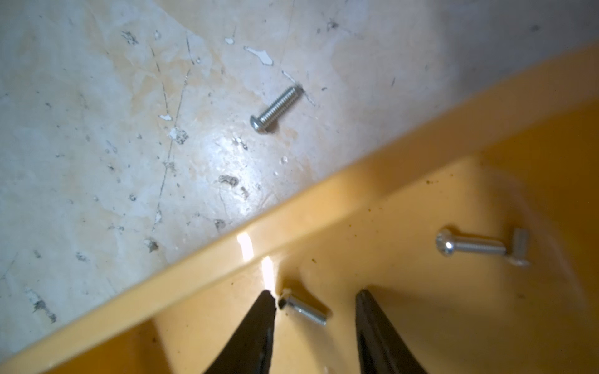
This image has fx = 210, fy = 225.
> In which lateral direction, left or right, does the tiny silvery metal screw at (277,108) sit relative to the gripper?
Should be left.
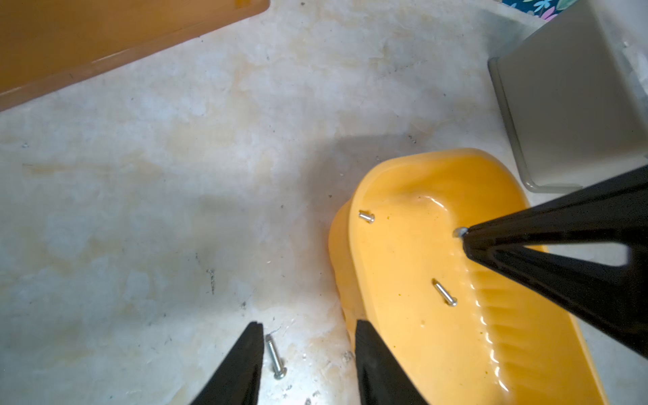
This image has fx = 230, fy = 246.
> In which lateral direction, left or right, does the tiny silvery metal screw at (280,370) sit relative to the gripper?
Should be left.
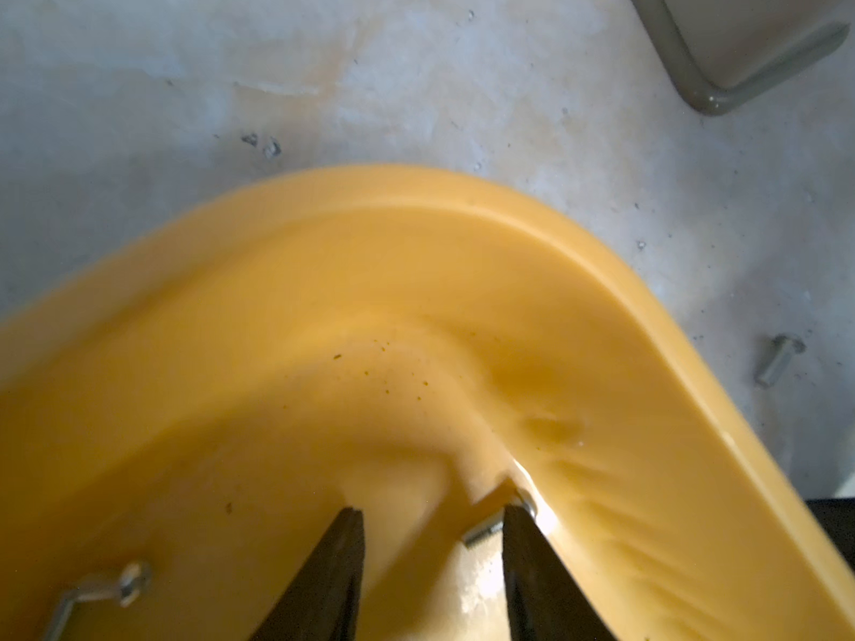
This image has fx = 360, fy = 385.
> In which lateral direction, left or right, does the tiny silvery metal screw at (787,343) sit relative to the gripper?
Should be right.
